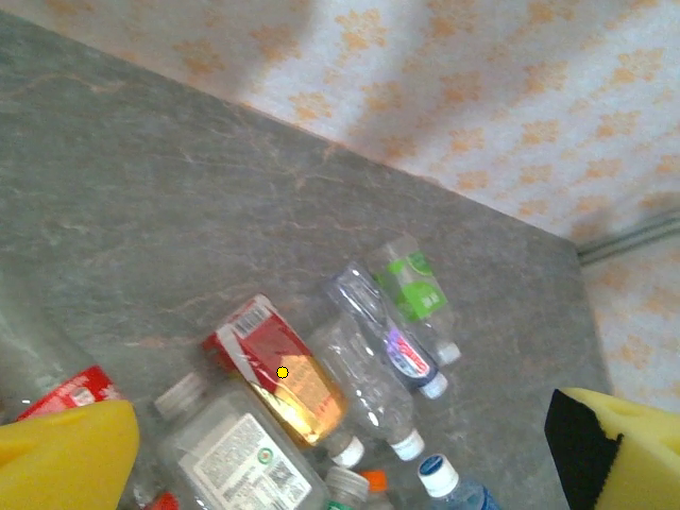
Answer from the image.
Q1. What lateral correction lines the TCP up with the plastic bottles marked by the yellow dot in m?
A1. 0.051 meters left

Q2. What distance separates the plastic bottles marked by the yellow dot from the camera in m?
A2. 0.365 meters

